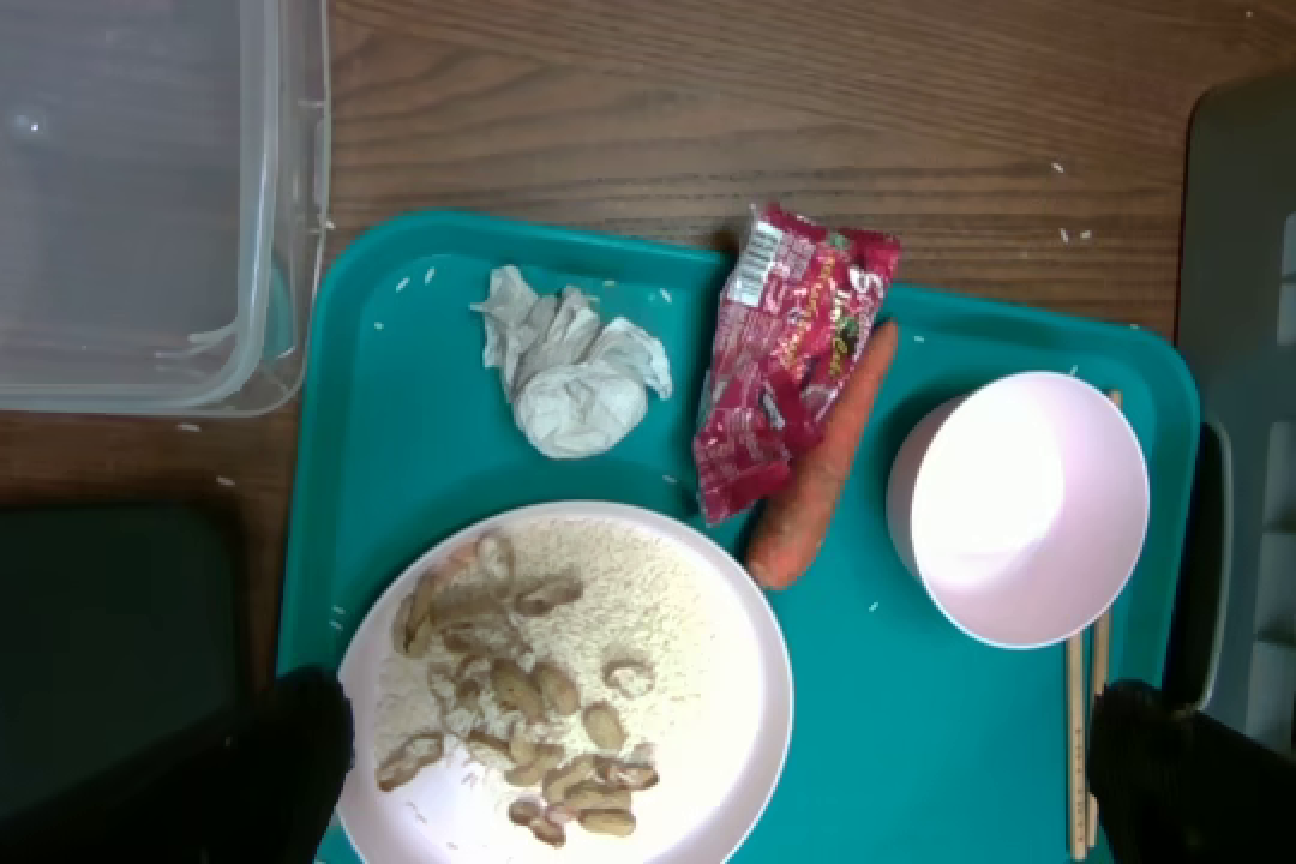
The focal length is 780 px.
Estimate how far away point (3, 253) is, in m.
0.274
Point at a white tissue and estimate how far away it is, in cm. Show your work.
Position in the image: (579, 368)
Endpoints: (482, 318), (638, 422)
Apparent span = sqrt((638 - 482)**2 + (422 - 318)**2) = 187 px
Real span ~ 7.3 cm
Depth = focal length * real span / apparent span = 780 * 7.3 / 187 = 30.4 cm
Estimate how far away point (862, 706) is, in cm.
37.2
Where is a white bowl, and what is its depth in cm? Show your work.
Position in the image: (1016, 495)
Endpoints: (924, 585), (1128, 426)
Apparent span = sqrt((1128 - 924)**2 + (585 - 426)**2) = 259 px
Real span ~ 11.5 cm
Depth = focal length * real span / apparent span = 780 * 11.5 / 259 = 34.6 cm
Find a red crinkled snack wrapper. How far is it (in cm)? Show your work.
Position in the image: (807, 284)
Endpoints: (708, 523), (831, 228)
Apparent span = sqrt((831 - 708)**2 + (523 - 228)**2) = 320 px
Real span ~ 12.8 cm
Depth = focal length * real span / apparent span = 780 * 12.8 / 320 = 31.2 cm
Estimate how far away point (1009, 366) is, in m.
0.380
